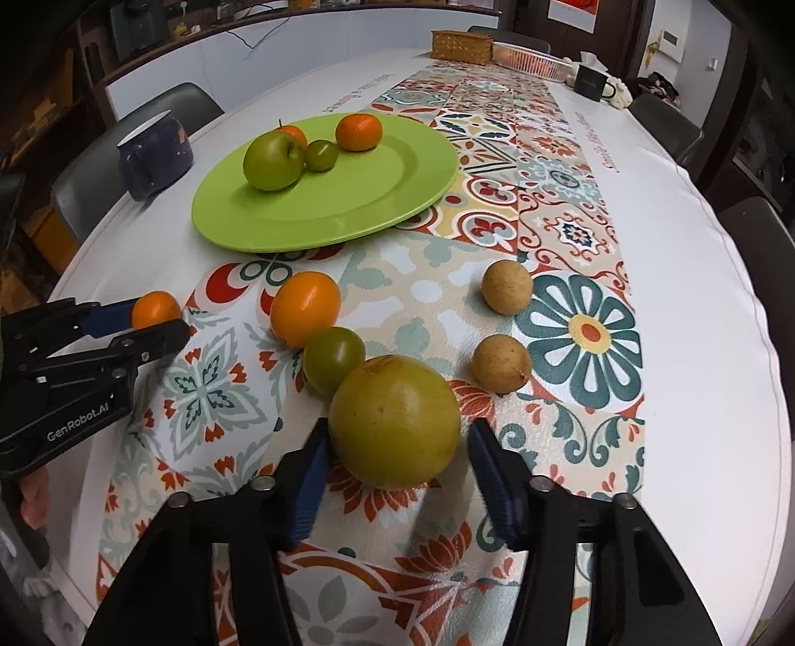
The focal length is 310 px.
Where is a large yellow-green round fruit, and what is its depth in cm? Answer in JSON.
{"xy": [393, 413], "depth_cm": 8.9}
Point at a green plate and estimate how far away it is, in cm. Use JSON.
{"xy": [376, 189], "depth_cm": 20.5}
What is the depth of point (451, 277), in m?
0.17
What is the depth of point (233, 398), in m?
0.14
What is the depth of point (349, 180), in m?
0.21
